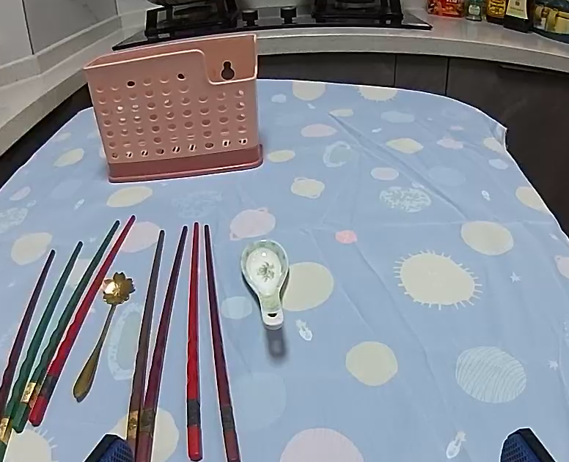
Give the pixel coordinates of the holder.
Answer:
(174, 116)

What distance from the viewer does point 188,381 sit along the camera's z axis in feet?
0.896

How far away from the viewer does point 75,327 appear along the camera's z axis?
0.321m

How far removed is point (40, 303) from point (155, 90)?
0.243 m

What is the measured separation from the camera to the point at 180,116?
0.473 meters

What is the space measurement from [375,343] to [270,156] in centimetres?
30.0

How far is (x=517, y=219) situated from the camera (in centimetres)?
41.1

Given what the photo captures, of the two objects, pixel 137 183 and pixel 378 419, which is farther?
pixel 137 183

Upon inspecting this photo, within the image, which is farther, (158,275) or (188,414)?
(158,275)

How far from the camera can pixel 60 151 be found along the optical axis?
617mm

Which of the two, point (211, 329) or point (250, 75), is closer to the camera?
point (211, 329)

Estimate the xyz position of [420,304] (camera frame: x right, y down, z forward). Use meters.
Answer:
(0.099, 0.053, 0.319)

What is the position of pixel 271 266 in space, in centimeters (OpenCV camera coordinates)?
(-1.0, 2.8, 35.8)

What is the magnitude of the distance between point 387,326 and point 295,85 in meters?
0.514

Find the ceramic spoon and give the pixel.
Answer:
(265, 280)

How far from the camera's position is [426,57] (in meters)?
0.912

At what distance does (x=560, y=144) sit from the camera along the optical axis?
3.287 feet

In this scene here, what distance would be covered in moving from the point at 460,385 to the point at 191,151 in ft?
1.221

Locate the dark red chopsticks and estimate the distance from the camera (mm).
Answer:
(219, 358), 290 mm

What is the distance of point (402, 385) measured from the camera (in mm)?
261
